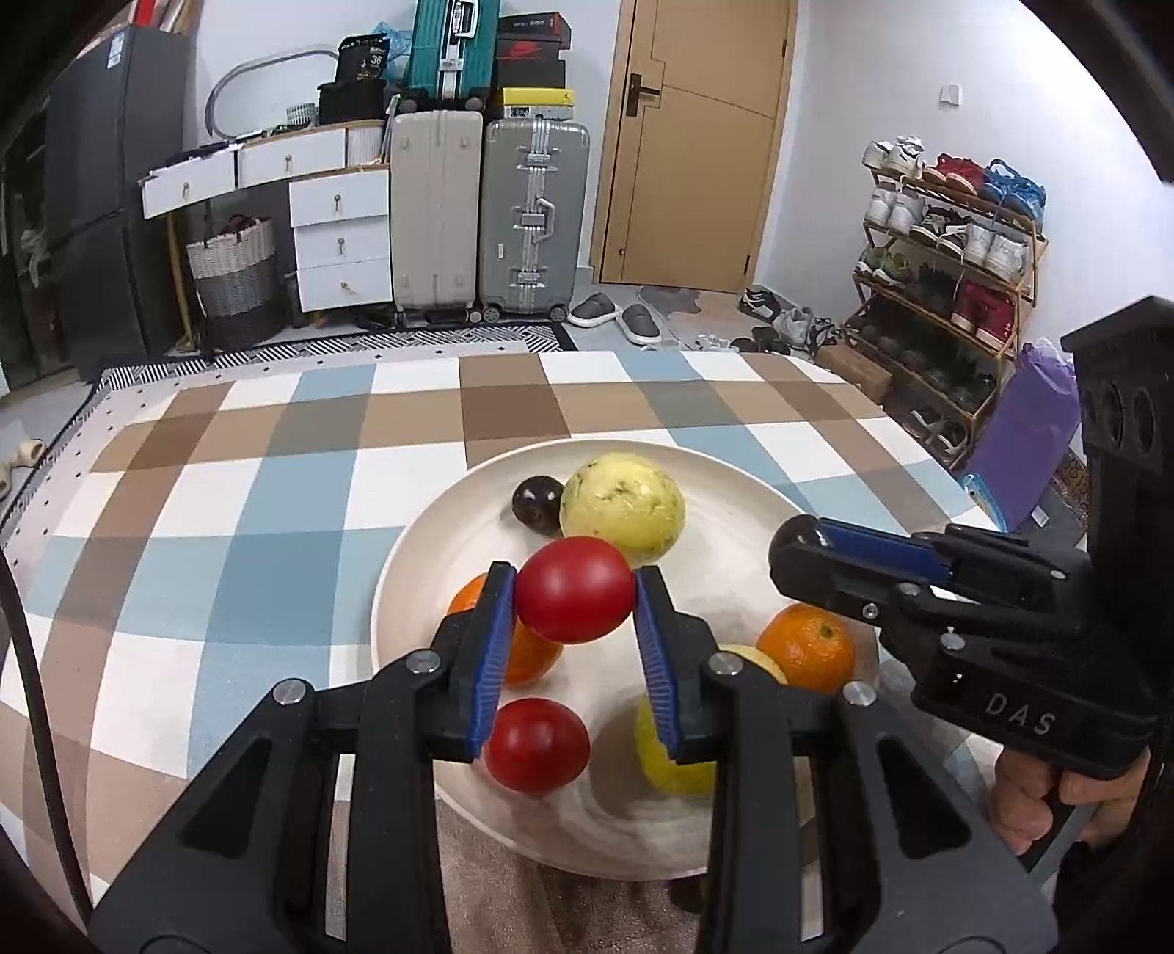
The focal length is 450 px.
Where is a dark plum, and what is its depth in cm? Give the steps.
Position in the image: (536, 502)
Edges: (535, 532), (538, 476)
Size in pixels = √((538 − 535)² + (532 − 476)²) = 56 px
Physical size ≈ 2.6 cm
Depth = focal length × physical size / size in pixels = 450 × 2.6 / 56 = 20.9 cm
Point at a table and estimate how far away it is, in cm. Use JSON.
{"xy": [220, 527], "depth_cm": 18.5}
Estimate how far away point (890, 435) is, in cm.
34.0
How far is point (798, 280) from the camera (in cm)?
223.4
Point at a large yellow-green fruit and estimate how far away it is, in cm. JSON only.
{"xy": [623, 508], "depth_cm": 16.6}
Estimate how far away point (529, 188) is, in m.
1.389
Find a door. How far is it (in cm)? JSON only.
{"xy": [698, 138], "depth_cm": 194.6}
